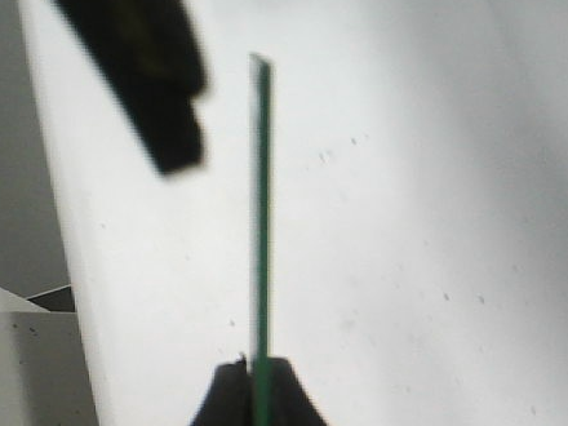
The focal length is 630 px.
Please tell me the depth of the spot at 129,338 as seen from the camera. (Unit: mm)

Approximately 266mm

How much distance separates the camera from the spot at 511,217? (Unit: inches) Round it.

Approximately 11in

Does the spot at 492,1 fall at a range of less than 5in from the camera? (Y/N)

N

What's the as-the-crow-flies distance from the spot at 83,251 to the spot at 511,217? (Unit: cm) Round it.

Approximately 19cm

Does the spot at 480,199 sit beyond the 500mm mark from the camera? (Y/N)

N

